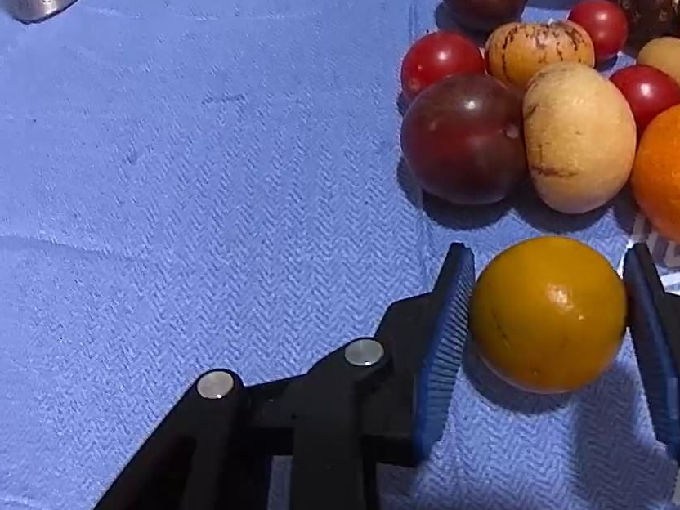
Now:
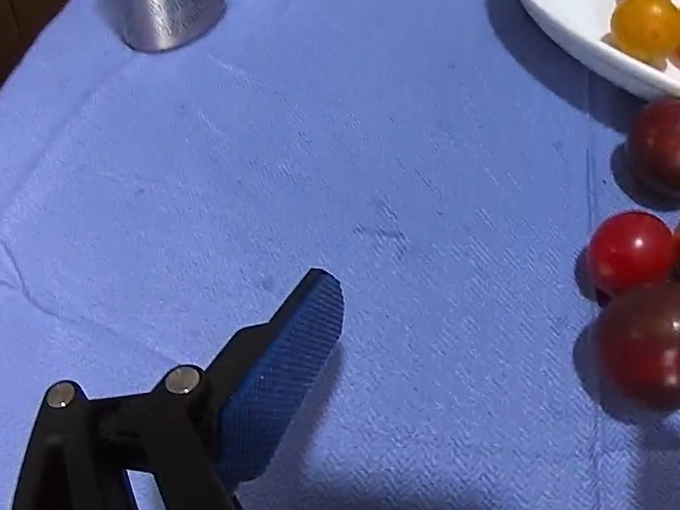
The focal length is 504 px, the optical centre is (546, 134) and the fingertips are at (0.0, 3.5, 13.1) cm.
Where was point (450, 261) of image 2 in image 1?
[283, 109]
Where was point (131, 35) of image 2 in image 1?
[21, 10]
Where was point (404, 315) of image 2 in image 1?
[243, 158]
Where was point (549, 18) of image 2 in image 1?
out of view
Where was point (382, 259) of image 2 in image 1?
[226, 118]
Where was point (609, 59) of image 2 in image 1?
out of view
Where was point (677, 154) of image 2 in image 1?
out of view
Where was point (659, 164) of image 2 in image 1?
[470, 0]
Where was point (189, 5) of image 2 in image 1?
out of view
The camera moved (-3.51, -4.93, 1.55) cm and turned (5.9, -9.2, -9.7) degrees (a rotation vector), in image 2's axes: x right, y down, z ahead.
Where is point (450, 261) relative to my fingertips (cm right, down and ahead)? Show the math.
Match in image 1: (283, 109)
Lens distortion: too large to triangulate
Depth by eye ≈ 16.9 cm
Right of the camera ≈ -3.3 cm
Down from the camera ≈ 4.4 cm
Offset = (right, down, depth) - fingertips = (-3.3, 4.4, 16.9) - (0.0, 3.5, 13.1) = (-3.3, 0.9, 3.8) cm
Between the fingers? no
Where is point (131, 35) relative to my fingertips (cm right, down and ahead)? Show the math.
Match in image 1: (21, 10)
Lens distortion: too large to triangulate
Depth by eye ≈ 20.1 cm
Right of the camera ≈ -22.7 cm
Down from the camera ≈ -5.4 cm
Offset = (right, down, depth) - fingertips = (-22.7, -5.4, 20.1) - (0.0, 3.5, 13.1) = (-22.7, -8.9, 7.0) cm
Between the fingers? no
